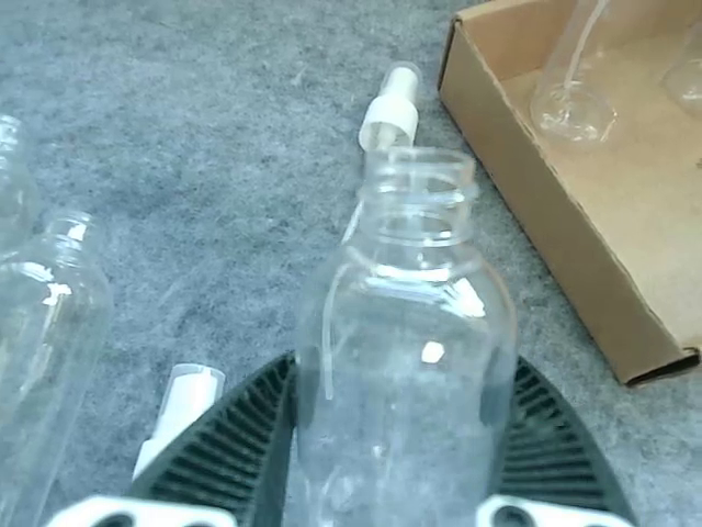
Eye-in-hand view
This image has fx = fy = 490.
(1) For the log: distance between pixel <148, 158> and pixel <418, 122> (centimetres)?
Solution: About 12.0 cm.
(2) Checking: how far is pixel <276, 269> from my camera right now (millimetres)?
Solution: About 192 mm.
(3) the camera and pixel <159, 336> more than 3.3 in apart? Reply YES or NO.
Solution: YES.
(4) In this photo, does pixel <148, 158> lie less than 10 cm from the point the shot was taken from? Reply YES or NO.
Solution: NO.
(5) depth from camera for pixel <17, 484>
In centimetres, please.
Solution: About 15.4 cm.
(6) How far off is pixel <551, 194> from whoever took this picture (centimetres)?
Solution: About 17.2 cm.
